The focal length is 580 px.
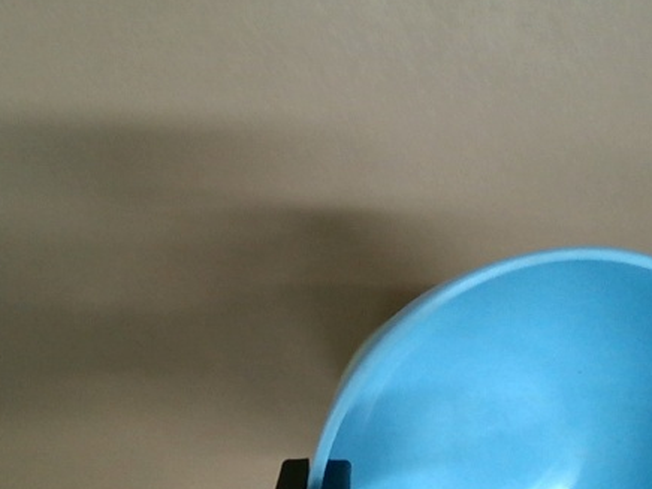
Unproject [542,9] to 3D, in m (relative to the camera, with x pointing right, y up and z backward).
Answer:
(0.100, 0.108, -0.266)

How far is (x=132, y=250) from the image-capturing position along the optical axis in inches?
11.16

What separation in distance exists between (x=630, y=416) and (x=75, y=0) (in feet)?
0.862

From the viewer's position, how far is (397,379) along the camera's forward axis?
0.567 feet

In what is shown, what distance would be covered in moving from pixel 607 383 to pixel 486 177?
141 millimetres

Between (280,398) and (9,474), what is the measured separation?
0.500 ft

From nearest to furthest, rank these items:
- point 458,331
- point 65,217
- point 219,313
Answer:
point 458,331, point 65,217, point 219,313

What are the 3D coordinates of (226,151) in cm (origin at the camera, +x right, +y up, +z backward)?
(-4.6, 4.3, -27.4)

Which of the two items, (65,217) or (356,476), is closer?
(356,476)

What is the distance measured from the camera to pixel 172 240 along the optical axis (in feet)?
0.931

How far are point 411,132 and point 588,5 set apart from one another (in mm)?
100

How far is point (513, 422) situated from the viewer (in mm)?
179

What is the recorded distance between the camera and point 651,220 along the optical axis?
0.991 ft

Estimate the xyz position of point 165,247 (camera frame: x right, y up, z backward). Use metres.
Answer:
(-0.077, -0.002, -0.284)

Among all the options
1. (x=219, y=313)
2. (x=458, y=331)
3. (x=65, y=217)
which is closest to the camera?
(x=458, y=331)

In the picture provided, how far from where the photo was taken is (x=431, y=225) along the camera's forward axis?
292 millimetres

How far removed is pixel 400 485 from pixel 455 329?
0.053 m

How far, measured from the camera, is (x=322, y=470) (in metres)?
0.142

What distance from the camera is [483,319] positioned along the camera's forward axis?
16.8 cm

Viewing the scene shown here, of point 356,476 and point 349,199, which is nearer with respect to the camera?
point 356,476

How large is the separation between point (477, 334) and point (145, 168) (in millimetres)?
175

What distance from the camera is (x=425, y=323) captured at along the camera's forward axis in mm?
169
